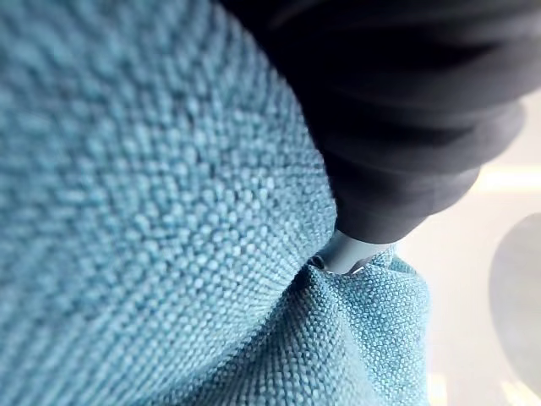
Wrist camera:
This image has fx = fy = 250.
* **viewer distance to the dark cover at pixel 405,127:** 7cm
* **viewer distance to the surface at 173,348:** 8cm
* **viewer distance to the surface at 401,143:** 7cm
